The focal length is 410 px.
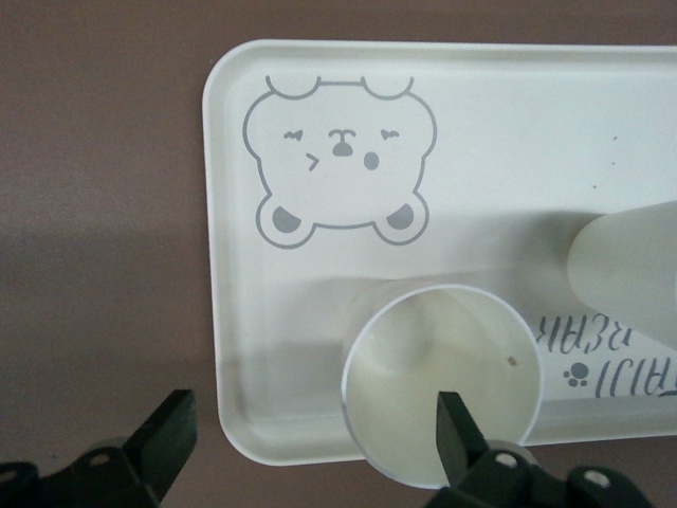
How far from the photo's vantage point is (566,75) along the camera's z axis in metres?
0.226

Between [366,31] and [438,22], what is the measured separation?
40 mm

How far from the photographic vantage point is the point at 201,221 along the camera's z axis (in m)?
0.219

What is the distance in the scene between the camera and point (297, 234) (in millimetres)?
221

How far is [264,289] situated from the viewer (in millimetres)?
222

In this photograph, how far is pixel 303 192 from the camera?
0.720 ft

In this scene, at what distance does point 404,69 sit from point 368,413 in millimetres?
176

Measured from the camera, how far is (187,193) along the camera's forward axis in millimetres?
217

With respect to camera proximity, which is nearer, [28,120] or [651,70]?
[28,120]

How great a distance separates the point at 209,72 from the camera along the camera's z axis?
0.213 meters

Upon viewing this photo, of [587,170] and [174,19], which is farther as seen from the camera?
[587,170]

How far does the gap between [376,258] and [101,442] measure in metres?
0.182

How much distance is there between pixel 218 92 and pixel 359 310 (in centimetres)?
13.3

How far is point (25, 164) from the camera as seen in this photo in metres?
0.208

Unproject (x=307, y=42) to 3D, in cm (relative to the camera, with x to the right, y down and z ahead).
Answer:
(-1.7, -10.8, 20.4)

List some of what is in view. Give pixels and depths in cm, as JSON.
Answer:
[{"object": "free cup", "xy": [623, 271], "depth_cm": 18.8}]

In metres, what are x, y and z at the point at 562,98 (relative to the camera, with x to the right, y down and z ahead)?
(0.123, -0.089, 0.228)
